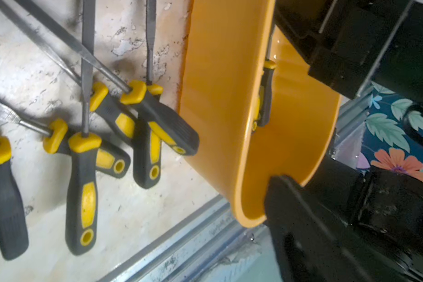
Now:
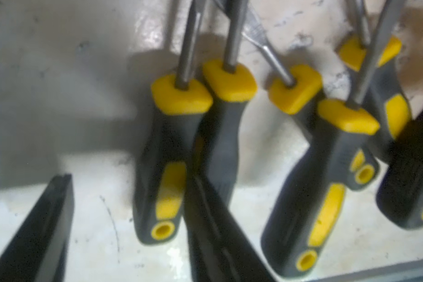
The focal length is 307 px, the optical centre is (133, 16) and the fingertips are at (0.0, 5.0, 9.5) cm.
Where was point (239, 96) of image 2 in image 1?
[4, 161]
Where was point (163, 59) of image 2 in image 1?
out of view
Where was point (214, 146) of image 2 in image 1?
out of view
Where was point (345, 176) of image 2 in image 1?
[93, 176]
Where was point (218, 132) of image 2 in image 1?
out of view
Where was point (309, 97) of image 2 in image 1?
[60, 138]
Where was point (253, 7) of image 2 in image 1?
[6, 101]
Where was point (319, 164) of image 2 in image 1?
[76, 175]
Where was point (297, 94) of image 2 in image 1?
[53, 140]
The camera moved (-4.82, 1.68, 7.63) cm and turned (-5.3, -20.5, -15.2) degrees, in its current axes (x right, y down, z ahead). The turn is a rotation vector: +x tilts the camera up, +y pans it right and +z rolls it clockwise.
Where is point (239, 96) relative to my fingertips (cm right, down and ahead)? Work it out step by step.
Match in image 1: (4, 161)
Lens distortion: small
Without the rotation = (4, 161) rotated by (5.3, 20.5, 15.2) degrees = (97, 96)
Disparity in x = 97 − 239 = -142 px
Pixels from centre = 97 − 133 = -36 px
Depth = (focal length × move right − pixels from centre × move ahead) ÷ disparity = (307 × (-4.82) − (-36) × 7.63) ÷ (-142) = (-1479.74 − (-274.68)) ÷ (-142) = -1205.06 ÷ (-142) = 8.5 cm
Right of the camera = (x − centre x) × depth ÷ focal length = (239 − 133) × 8.5 ÷ 307 = 2.9 cm
Down from the camera = (y − centre y) × depth ÷ focal length = (96 − 16) × 8.5 ÷ 307 = 2.2 cm
From the fingertips = (right, down, depth) − fingertips = (2.9, 2.2, 8.5) − (0.0, 5.0, 9.5) = (2.9, -2.8, -1.0) cm
Would the fingertips close on that exact spot? no
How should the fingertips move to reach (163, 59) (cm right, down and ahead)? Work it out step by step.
Match in image 1: out of view, so can't triangulate
Estimated depth ≈ 9.4 cm
Right of the camera = (x − centre x) × depth ÷ focal length = (163 − 133) × 9.4 ÷ 307 = 0.9 cm
Down from the camera = (y − centre y) × depth ÷ focal length = (59 − 16) × 9.4 ÷ 307 = 1.3 cm
From the fingertips = (right, down, depth) − fingertips = (0.9, 1.3, 9.4) − (0.0, 5.0, 9.5) = (0.9, -3.7, -0.1) cm
Would the fingertips close on that exact spot? no
